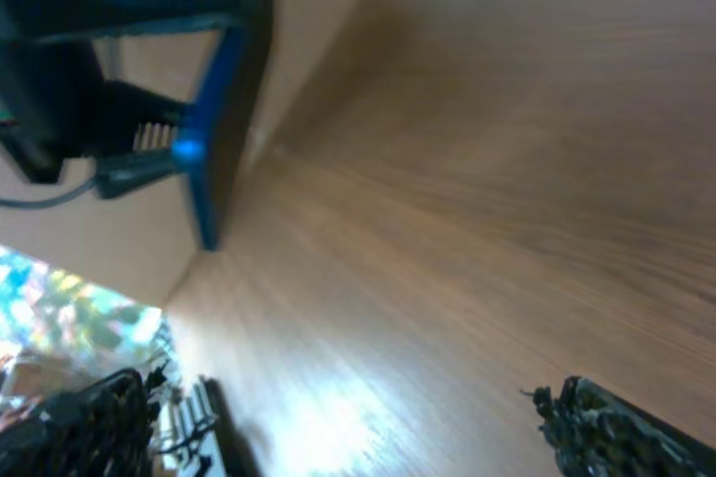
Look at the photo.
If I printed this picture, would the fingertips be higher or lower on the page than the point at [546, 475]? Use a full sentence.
In the picture, the fingertips appear higher than the point at [546, 475].
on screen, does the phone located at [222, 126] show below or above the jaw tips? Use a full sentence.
The phone located at [222, 126] appears above the jaw tips in the camera image.
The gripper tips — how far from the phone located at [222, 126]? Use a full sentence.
The phone located at [222, 126] is located 109 mm from the end effector's fingertips.
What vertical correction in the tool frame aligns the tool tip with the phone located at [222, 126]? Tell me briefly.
It's 43 mm up.
